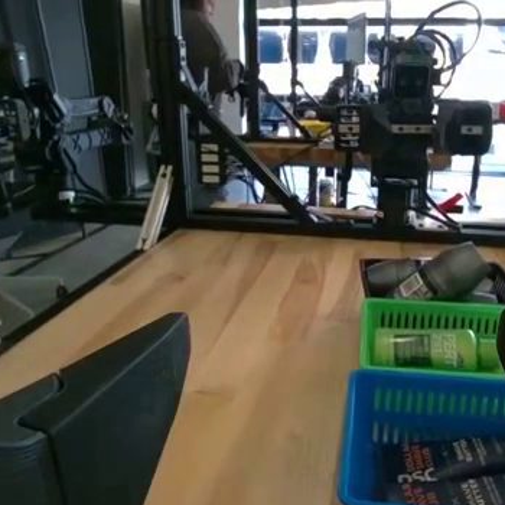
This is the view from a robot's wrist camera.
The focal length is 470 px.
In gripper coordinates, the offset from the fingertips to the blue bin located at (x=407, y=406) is 54 mm to the right, 150 mm down and 169 mm forward.
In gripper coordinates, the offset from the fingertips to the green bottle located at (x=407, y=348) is 65 mm to the right, 143 mm down and 232 mm forward.
